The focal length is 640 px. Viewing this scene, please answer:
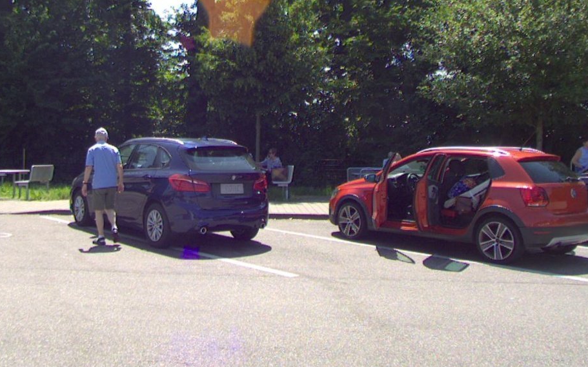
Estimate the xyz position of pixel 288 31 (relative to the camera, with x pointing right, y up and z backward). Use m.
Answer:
(-0.18, 4.06, -17.80)

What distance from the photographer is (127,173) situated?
9718 millimetres

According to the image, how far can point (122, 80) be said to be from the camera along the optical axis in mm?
26515

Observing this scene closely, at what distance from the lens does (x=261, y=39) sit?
17.7 meters

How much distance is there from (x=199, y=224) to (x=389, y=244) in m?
3.01

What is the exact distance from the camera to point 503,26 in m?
17.8

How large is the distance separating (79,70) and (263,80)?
447 inches

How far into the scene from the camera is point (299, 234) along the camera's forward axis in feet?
35.5

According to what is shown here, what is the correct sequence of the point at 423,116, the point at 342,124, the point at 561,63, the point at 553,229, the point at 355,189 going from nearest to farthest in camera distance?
the point at 553,229, the point at 355,189, the point at 561,63, the point at 423,116, the point at 342,124

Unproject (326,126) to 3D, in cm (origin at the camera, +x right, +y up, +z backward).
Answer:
(121, 212, -2513)

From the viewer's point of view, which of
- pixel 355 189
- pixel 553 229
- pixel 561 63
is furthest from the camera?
pixel 561 63

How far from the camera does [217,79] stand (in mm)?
18322

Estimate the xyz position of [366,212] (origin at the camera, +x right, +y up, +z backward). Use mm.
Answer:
(1119, -430, -10569)

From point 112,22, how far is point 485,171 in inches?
761

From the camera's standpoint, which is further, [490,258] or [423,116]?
[423,116]

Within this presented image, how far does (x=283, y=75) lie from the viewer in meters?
18.2

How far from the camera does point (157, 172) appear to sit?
9177mm

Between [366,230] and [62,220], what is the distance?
5.54 metres

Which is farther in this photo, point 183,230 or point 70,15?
point 70,15

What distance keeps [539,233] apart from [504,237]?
1.42ft

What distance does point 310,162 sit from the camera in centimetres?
2526

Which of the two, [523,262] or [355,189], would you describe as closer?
[523,262]

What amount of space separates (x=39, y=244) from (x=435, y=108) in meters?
19.2
